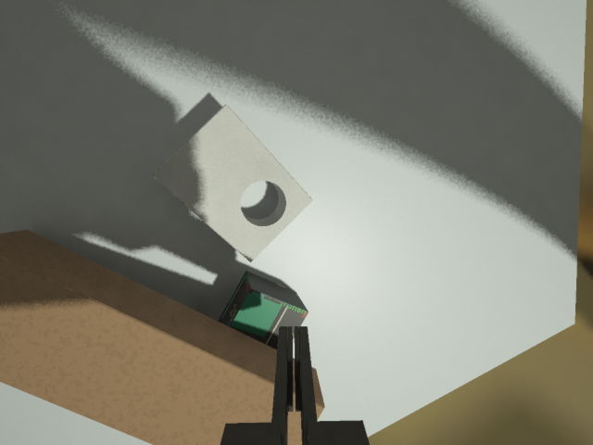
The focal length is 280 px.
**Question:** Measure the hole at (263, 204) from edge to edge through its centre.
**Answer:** 23mm

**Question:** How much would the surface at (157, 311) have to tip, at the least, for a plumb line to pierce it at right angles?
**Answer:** 90 degrees

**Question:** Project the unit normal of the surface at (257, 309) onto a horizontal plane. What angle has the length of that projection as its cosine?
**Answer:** 90 degrees

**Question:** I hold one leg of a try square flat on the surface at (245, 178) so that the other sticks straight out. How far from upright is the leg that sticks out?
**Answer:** 0 degrees

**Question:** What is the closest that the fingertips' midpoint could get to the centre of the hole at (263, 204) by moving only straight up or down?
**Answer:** 54mm

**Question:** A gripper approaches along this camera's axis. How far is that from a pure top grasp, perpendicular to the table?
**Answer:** 21 degrees

